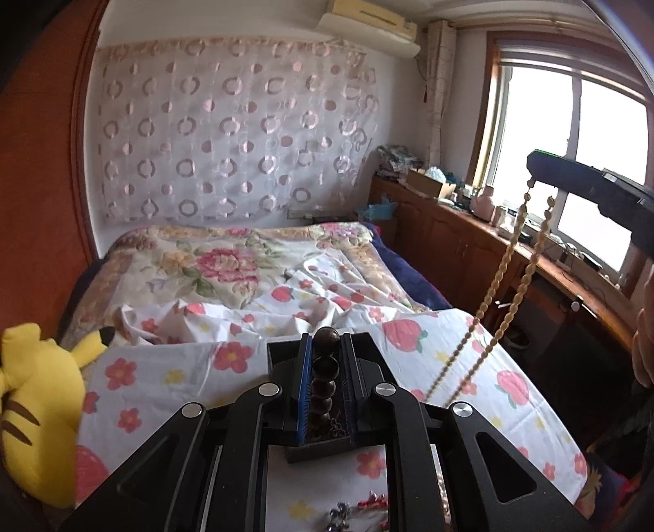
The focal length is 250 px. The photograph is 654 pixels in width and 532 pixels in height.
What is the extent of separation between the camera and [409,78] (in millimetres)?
1681

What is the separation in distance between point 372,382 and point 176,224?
2101 millimetres

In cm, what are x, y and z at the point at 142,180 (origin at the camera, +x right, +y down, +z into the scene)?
(-139.3, -74.1, 141.9)

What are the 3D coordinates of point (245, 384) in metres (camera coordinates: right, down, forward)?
(-0.100, 0.130, 0.281)

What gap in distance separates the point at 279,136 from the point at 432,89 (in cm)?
135.8

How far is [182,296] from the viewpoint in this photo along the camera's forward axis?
30.19 inches

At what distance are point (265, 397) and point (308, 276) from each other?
0.918 m

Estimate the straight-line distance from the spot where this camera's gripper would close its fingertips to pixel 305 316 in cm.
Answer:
66.1

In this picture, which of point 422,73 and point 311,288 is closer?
point 311,288

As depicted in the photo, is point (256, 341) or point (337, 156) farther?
point (337, 156)

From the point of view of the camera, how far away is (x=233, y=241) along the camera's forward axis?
1.170 metres

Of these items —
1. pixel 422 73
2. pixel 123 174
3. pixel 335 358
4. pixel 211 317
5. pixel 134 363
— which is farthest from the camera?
pixel 422 73

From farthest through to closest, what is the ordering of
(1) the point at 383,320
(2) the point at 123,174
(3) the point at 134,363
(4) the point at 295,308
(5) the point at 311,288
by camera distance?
1. (2) the point at 123,174
2. (5) the point at 311,288
3. (4) the point at 295,308
4. (1) the point at 383,320
5. (3) the point at 134,363

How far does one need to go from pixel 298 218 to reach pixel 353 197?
1.752 feet

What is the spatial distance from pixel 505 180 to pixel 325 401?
2.100 meters

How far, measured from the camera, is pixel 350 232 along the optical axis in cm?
136.8

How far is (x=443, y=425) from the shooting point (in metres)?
0.065

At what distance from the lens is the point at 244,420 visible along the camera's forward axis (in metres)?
0.063

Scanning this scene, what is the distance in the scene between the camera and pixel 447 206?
61.27 inches

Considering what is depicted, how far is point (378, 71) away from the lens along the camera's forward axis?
1.582m

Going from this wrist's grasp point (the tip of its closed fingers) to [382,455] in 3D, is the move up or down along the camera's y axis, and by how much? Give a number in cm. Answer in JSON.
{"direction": "down", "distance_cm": 16.1}

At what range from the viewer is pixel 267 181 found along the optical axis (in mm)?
1856

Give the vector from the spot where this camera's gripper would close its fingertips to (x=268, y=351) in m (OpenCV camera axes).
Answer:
(-0.064, 0.045, 0.132)

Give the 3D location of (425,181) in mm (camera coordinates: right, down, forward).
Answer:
(724, -710, 1653)

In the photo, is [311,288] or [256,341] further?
[311,288]

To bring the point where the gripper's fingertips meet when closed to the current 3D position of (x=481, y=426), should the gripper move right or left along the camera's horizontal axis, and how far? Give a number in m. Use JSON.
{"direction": "right", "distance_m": 0.047}

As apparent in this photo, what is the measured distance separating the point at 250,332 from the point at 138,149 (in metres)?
1.732
